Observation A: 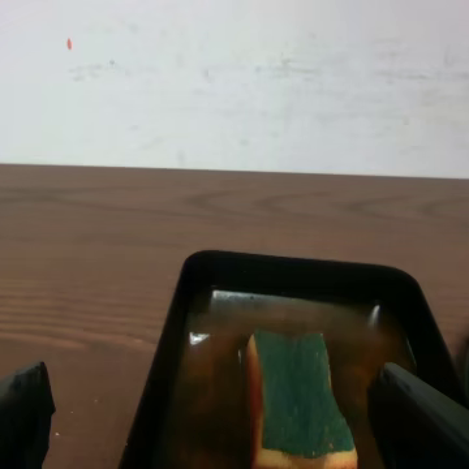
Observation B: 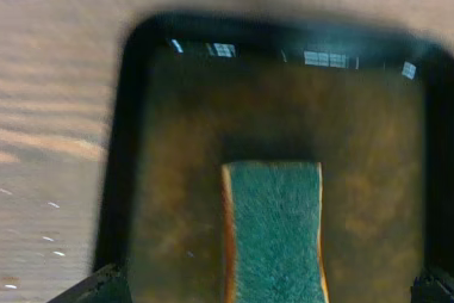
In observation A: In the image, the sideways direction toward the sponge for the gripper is right.
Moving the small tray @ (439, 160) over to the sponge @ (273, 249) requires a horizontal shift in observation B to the left.
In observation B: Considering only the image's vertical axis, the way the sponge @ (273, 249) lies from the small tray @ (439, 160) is down.
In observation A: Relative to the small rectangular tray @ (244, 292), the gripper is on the left.
